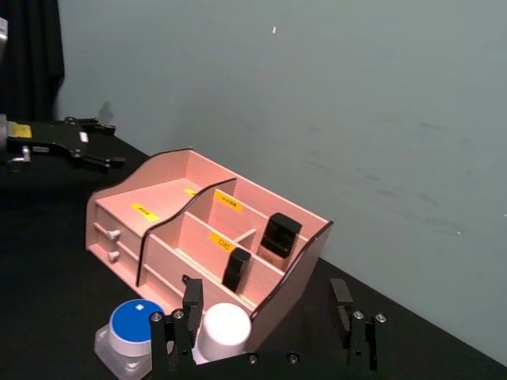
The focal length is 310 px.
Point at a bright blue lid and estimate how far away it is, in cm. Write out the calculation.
Position in the image: (129, 322)
Endpoints: (124, 339), (144, 299)
Size in pixels = √((144 − 124)² + (339 − 299)²) = 45 px
Actual size ≈ 4.5 cm
Distance from the camera = focal length × actual size ÷ size in pixels = 310 × 4.5 ÷ 45 = 31.0 cm
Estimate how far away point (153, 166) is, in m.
0.487
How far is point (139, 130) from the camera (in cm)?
84.0
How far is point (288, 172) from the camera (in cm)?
62.0
